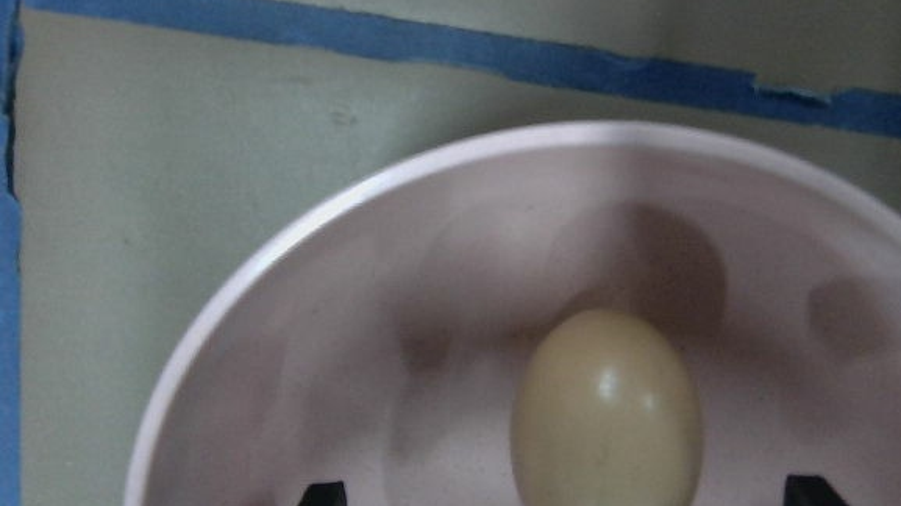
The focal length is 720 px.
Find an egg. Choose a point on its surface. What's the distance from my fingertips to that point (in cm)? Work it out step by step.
Where the fingertips would meet: at (560, 499), depth ≈ 16.0 cm
Egg: at (608, 442), depth ≈ 14.6 cm
Forward = object depth - fingertip depth = 14.6 - 16.0 = -1.4 cm
Right of the fingertips ≈ 0.9 cm
Down from the fingertips ≈ -1.7 cm
Distance = √(forward² + right² + down²) = √((-1.4)² + 0.9² + (-1.7)²) = 2.4 cm
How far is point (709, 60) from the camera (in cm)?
16.7
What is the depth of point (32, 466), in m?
0.191
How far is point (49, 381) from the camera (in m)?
0.186
